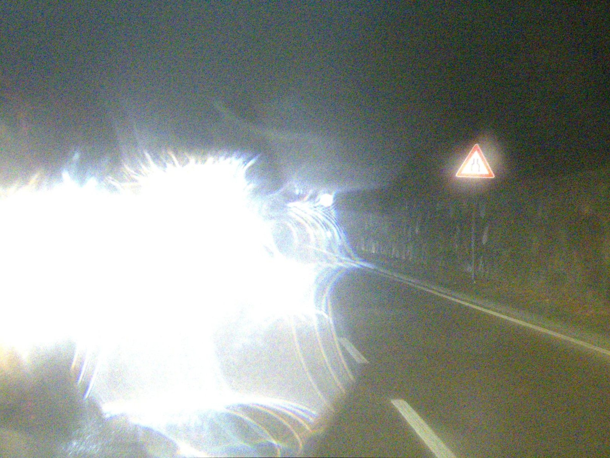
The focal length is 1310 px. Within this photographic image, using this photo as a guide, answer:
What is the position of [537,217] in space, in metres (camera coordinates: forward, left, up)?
(25.84, -4.59, 0.22)

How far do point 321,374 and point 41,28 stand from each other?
4632mm

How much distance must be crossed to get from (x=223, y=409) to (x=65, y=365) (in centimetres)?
329

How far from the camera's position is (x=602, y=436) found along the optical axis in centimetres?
950

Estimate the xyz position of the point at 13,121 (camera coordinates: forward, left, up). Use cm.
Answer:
(1048, 235, 86)

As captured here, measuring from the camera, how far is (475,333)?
1122 inches

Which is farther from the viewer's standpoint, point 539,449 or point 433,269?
point 433,269

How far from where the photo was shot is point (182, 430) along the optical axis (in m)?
9.54

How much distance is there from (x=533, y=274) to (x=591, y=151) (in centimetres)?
1093

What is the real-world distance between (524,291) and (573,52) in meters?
11.4

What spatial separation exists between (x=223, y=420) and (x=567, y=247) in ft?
46.0

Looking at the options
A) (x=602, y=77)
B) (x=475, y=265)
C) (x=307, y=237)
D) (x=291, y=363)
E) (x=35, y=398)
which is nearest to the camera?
(x=35, y=398)

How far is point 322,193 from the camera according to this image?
67236mm

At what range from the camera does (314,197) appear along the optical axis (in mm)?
67218

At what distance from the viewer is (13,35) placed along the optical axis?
1044 centimetres

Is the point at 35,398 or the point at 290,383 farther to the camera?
the point at 290,383

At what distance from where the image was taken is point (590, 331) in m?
17.6

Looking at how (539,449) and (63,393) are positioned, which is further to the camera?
(63,393)

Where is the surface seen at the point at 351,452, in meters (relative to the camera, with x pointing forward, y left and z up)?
(8.69, -0.31, -1.48)

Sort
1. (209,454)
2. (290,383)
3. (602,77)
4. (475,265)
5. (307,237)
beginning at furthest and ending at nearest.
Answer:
(307,237)
(602,77)
(475,265)
(290,383)
(209,454)

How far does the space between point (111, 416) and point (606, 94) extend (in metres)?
24.1

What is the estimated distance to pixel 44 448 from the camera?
8.72 m

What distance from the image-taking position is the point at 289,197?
6721cm
